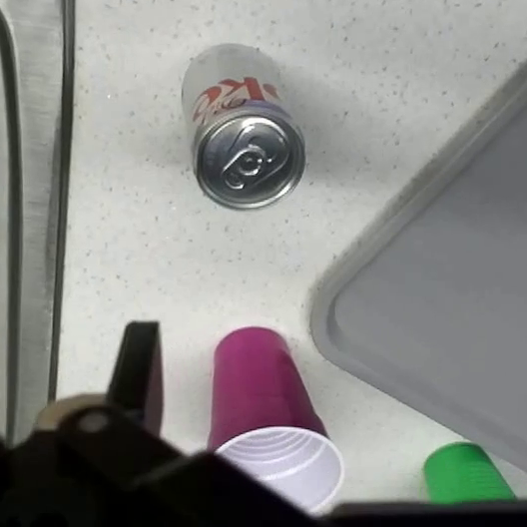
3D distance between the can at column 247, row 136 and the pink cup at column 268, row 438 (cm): 19.9
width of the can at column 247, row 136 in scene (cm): 4.8
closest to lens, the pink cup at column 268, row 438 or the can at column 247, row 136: can
